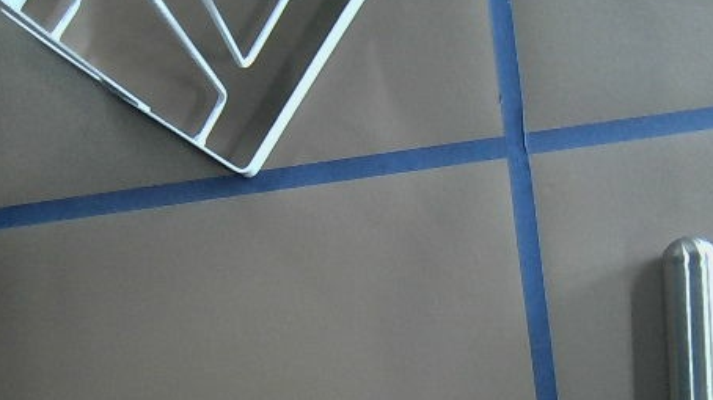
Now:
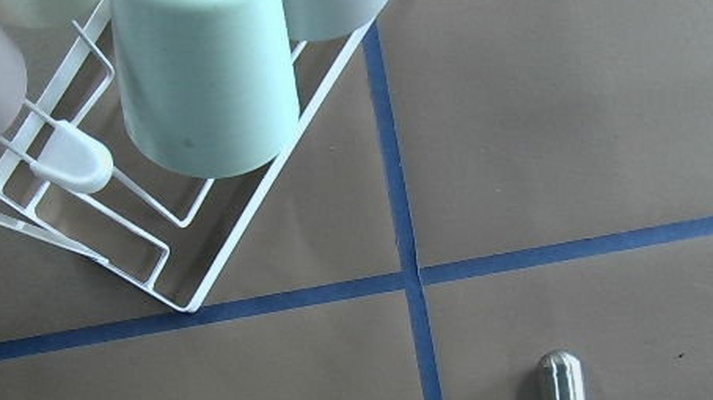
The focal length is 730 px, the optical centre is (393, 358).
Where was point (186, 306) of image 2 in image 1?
[244, 167]
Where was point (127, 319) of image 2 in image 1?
[172, 182]
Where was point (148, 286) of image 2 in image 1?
[199, 140]
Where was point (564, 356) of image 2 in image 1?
[699, 243]
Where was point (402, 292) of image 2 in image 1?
[504, 161]
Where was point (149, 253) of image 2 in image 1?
[200, 101]
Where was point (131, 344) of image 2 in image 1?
[176, 212]
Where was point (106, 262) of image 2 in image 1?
[147, 109]
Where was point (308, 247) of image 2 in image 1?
[393, 101]
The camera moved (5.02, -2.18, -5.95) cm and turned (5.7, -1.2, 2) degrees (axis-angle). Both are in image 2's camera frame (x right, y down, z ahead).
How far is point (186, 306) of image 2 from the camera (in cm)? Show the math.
In image 1: (244, 167)
Lens distortion: small
Without the rotation = (244, 167) rotated by (-5.7, 1.2, -2) degrees = (258, 248)
Shift in x = 258 − 186 = 72 px
Pixels from centre = 258 − 393 = -135 px
Depth = (focal length × move right − pixels from centre × move ahead) ÷ shift = (730 × 5.02 − (-135) × (-5.95)) ÷ 72 = (3664.6 − 803.25) ÷ 72 = 2861.35 ÷ 72 = 39.7 cm
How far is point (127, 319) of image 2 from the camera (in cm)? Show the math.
In image 1: (172, 182)
Lens distortion: small
Without the rotation = (172, 182) rotated by (-5.7, 1.2, -2) degrees = (188, 265)
Shift in x = 188 − 127 = 61 px
Pixels from centre = 188 − 393 = -205 px
Depth = (focal length × move right − pixels from centre × move ahead) ÷ shift = (730 × 5.02 − (-205) × (-5.95)) ÷ 61 = (3664.6 − 1219.75) ÷ 61 = 2444.85 ÷ 61 = 40.1 cm
